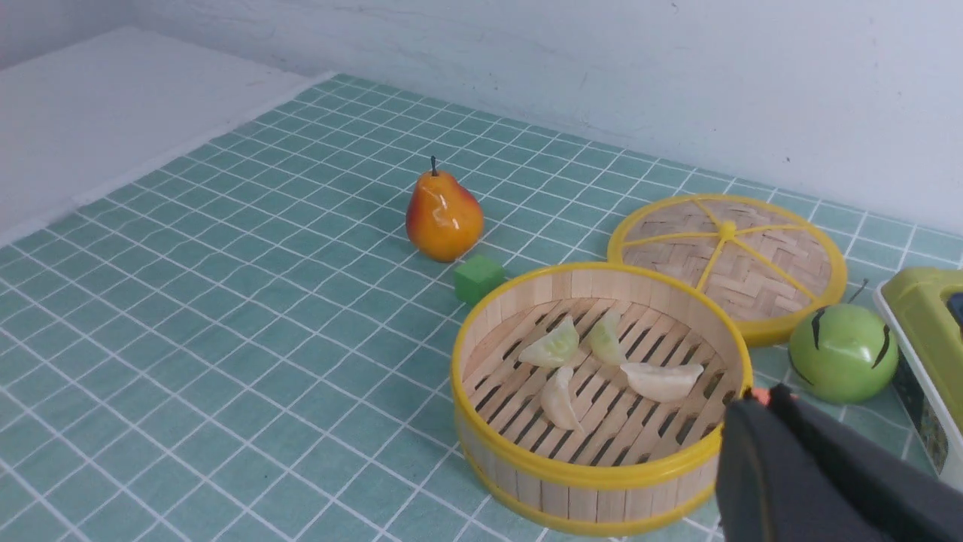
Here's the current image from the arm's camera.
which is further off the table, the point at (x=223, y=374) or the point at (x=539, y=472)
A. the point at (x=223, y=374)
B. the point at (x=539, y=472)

B.

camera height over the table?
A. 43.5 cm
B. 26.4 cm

A.

